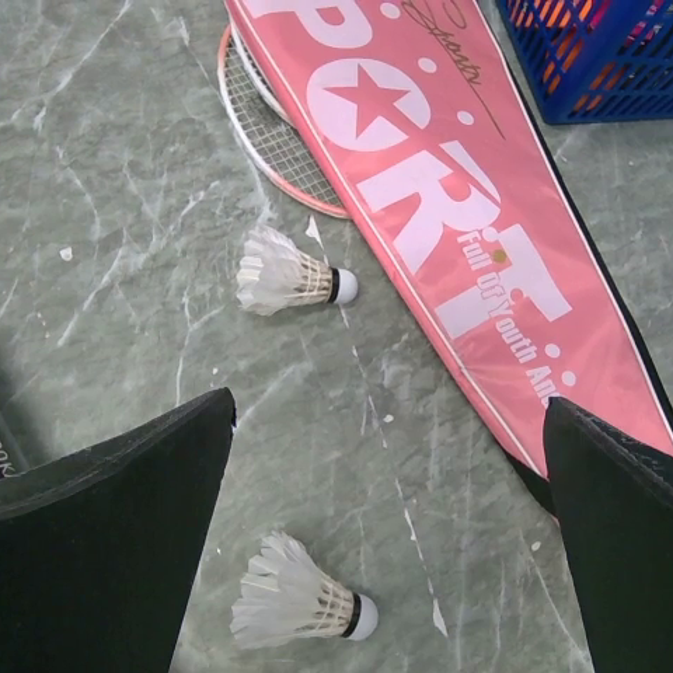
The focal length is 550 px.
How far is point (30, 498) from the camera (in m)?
0.077
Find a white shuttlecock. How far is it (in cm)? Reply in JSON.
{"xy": [290, 602], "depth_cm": 31.8}
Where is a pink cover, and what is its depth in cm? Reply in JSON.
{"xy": [400, 97], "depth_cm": 45.8}
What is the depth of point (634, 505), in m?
0.089
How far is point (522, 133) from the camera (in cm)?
49.1
